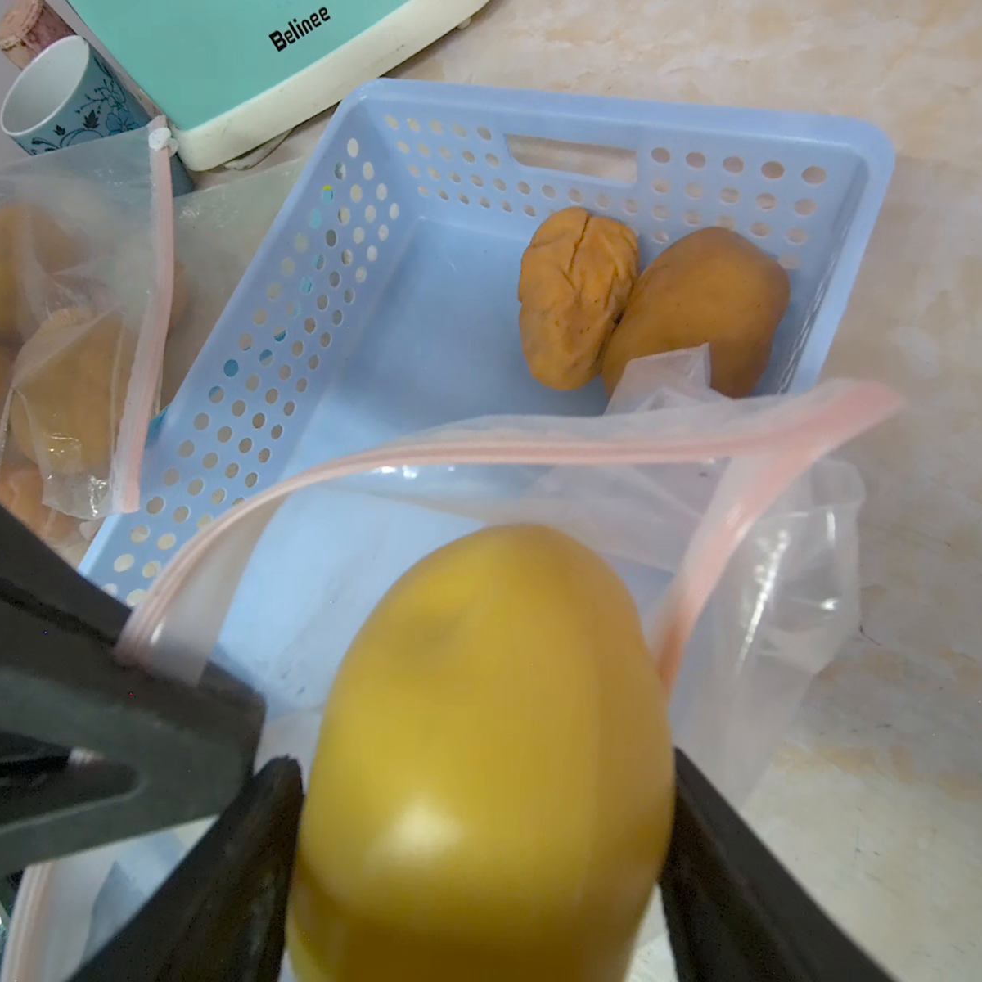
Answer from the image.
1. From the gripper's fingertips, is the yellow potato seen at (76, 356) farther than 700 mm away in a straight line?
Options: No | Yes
No
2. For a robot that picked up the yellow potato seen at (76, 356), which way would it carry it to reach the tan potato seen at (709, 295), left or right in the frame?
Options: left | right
right
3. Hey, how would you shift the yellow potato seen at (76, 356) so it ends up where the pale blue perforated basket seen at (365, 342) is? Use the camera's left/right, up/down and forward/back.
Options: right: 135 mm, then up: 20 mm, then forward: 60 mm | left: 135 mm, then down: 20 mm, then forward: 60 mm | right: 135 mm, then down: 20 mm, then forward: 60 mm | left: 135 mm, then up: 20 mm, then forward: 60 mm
right: 135 mm, then up: 20 mm, then forward: 60 mm
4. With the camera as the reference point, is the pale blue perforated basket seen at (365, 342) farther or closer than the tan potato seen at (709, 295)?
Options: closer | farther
farther
